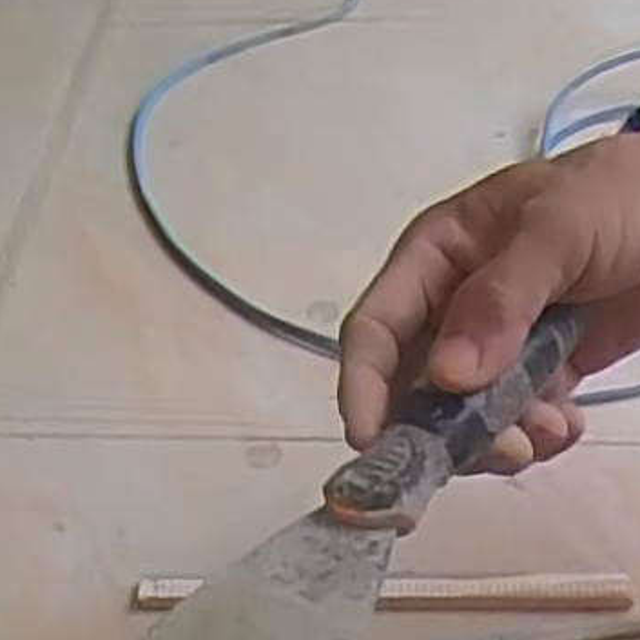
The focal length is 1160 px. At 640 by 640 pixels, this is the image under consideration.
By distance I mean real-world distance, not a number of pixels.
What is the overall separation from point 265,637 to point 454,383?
0.292 feet

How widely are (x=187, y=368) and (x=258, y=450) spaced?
0.266 feet

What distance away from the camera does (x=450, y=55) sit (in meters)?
1.091

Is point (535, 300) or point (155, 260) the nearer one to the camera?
point (535, 300)

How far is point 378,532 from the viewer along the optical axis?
30.7cm

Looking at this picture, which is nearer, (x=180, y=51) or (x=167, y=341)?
(x=167, y=341)

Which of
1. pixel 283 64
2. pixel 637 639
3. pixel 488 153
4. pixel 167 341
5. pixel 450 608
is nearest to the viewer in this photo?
pixel 637 639

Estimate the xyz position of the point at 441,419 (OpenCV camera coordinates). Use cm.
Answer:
(3.4, 2.8, 32.7)

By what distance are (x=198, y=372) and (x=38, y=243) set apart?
15.8 cm

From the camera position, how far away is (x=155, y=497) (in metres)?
0.612

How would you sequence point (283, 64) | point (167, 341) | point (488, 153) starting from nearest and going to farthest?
point (167, 341), point (488, 153), point (283, 64)

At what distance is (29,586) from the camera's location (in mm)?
572

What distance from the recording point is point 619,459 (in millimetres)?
608

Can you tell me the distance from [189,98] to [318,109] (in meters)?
0.135

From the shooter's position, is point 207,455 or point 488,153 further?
point 488,153

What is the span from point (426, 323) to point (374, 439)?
5.0 centimetres

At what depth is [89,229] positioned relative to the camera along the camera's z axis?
0.784 meters

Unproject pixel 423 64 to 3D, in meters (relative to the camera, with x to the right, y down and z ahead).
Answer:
(0.093, -0.231, 1.072)

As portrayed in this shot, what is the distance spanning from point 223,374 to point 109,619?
17.8 centimetres

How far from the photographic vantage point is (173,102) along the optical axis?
0.903 metres

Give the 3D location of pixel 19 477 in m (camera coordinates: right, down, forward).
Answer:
(-0.163, 0.085, 0.618)

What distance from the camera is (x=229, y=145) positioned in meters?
0.924

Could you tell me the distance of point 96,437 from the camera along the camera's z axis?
0.646 metres
